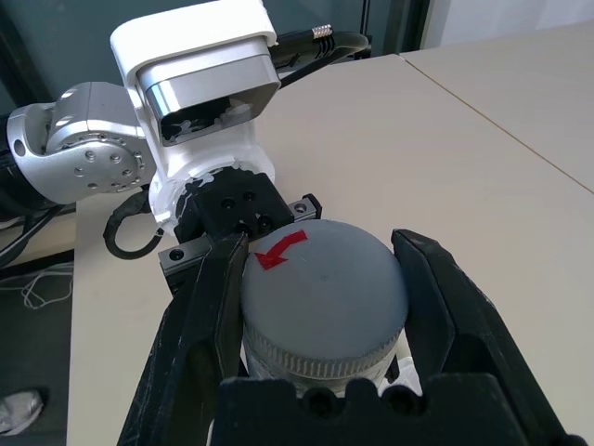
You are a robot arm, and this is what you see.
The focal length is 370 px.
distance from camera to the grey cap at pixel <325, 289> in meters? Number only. 0.112
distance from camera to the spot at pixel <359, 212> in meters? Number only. 0.429
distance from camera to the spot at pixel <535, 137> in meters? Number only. 0.526
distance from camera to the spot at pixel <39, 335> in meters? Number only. 1.112
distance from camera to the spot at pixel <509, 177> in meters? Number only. 0.465
